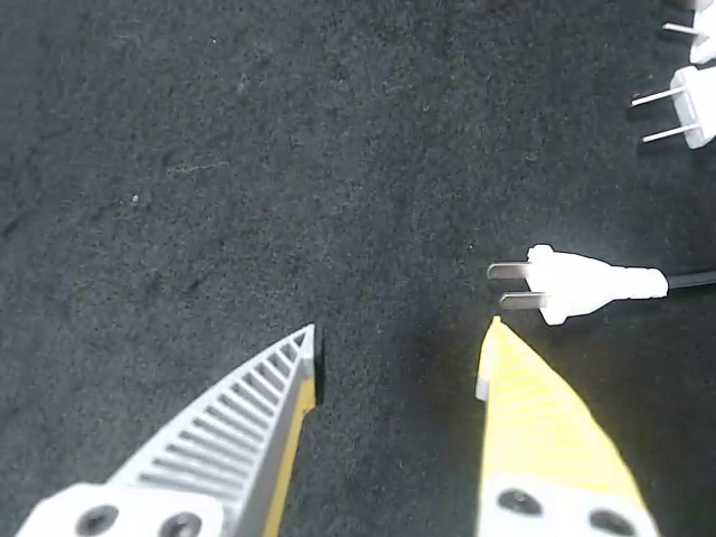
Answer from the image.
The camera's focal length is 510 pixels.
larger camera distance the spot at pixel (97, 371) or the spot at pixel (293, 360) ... the spot at pixel (97, 371)
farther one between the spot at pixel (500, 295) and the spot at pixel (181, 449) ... the spot at pixel (500, 295)
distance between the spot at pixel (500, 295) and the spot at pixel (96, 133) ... 15 cm
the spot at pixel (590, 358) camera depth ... 16 cm
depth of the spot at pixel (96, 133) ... 18 cm
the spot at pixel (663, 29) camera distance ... 17 cm
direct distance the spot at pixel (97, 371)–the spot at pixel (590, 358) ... 16 cm
